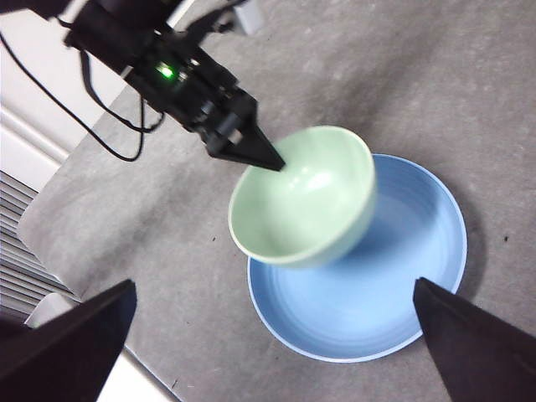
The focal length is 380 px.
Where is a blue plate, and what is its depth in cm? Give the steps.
Location: (345, 310)
Endpoints: (282, 341), (453, 199)
Size in pixels = sqrt((453 - 282)**2 + (341 - 199)**2) = 222 px
Physical size ~ 18.5 cm
Distance = focal length * physical size / size in pixels = 380 * 18.5 / 222 = 31.7 cm
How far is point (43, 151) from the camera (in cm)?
133.8
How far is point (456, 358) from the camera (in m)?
0.10
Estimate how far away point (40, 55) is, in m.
1.17
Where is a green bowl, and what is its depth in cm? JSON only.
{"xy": [298, 217], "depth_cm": 37.2}
